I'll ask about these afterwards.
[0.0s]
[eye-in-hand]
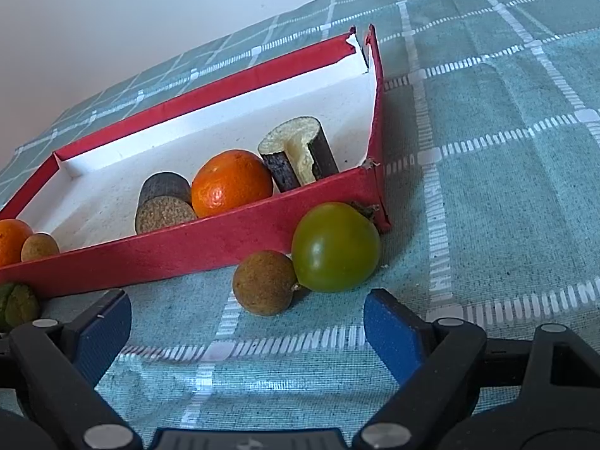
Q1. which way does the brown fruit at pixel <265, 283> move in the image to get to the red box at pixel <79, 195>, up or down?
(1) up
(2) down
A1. (1) up

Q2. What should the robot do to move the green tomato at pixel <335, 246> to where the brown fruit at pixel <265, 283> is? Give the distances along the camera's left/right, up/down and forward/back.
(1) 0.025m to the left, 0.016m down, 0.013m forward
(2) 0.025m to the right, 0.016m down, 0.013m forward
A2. (1) 0.025m to the left, 0.016m down, 0.013m forward

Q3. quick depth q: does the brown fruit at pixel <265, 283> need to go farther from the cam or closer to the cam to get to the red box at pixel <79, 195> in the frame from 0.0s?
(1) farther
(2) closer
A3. (1) farther

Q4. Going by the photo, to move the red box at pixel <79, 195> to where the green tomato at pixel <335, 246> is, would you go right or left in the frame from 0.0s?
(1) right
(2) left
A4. (1) right

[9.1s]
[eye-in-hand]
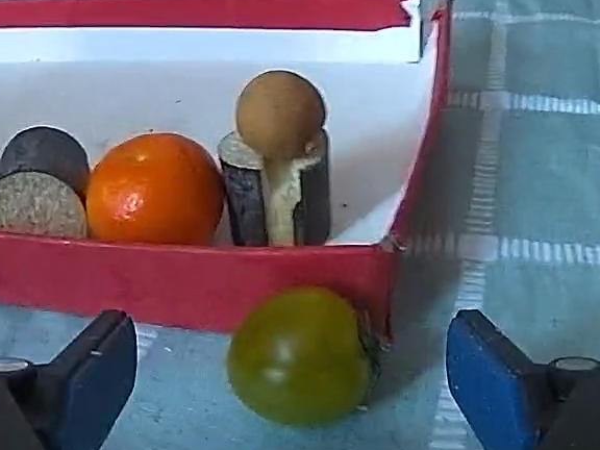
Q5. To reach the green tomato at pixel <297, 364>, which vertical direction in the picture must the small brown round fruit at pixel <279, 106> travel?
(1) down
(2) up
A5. (1) down

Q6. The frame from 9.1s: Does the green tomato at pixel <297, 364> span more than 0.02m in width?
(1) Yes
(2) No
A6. (1) Yes

